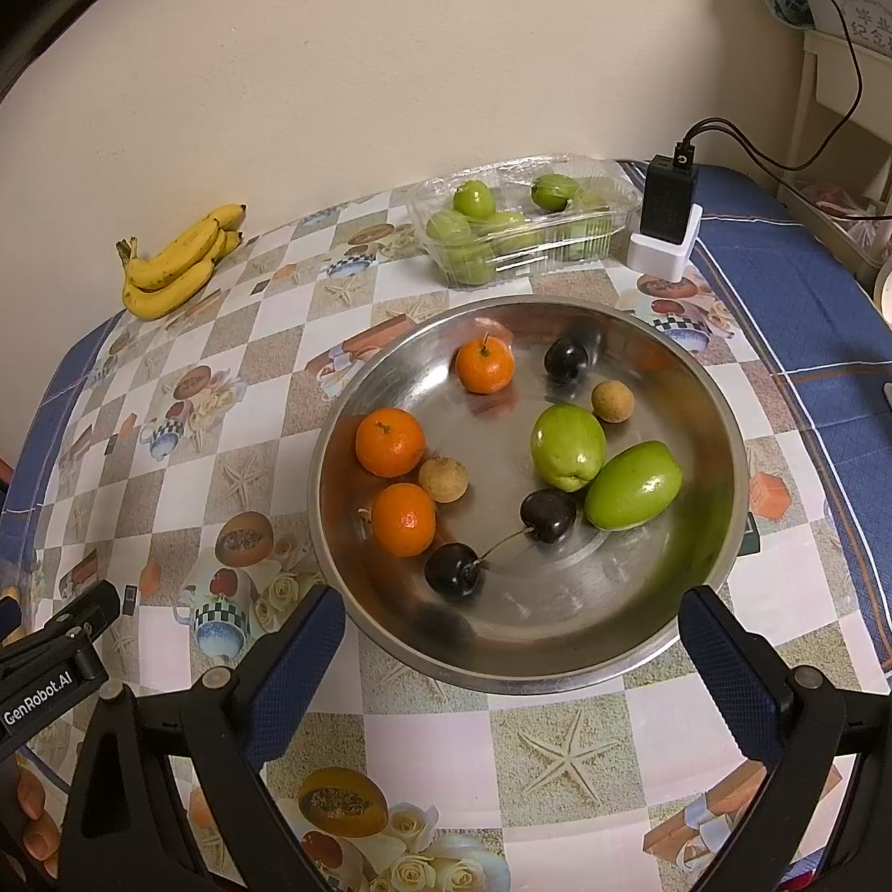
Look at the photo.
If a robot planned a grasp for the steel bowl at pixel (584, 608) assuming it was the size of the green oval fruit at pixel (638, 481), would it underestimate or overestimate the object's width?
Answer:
underestimate
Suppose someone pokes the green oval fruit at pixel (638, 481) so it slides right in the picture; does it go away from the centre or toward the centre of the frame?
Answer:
away from the centre
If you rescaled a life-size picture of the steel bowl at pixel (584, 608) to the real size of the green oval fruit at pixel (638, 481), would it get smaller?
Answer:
yes
